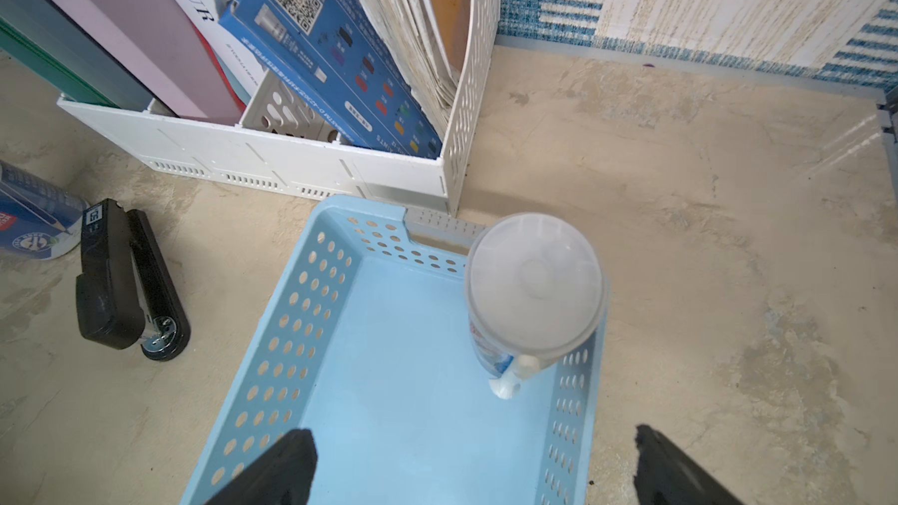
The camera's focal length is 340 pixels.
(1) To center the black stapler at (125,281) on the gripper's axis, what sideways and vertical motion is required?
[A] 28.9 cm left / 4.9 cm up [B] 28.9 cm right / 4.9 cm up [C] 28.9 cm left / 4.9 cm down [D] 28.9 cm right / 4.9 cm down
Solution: [C]
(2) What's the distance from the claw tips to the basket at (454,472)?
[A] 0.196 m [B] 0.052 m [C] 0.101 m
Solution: [A]
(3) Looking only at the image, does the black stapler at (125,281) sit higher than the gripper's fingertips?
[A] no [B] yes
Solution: [B]
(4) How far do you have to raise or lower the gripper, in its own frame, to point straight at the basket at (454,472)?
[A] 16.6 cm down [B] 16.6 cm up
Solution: [A]
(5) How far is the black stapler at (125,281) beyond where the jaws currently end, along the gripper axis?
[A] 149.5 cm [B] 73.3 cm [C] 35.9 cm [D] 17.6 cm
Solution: [D]
